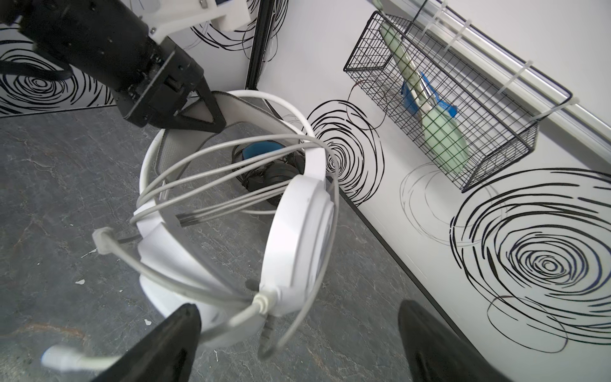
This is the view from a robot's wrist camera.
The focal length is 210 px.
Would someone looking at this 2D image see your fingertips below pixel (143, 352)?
no
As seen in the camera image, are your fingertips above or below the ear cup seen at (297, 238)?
below
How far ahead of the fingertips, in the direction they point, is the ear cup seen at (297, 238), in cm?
approximately 3.7 centimetres
